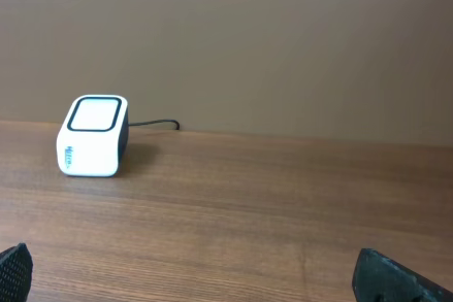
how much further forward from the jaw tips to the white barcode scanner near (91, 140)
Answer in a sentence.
The remaining forward travel before the fingers are even with the white barcode scanner near (91, 140) is 36.1 centimeters.
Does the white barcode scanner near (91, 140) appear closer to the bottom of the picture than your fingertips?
No.
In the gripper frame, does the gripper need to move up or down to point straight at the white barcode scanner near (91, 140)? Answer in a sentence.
For pointing at the white barcode scanner near (91, 140), the required vertical shift in the gripper's frame is down.
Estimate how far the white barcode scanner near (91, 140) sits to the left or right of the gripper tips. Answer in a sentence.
The left/right gap between the gripper fingers and the white barcode scanner near (91, 140) measures 14.7 centimeters left.
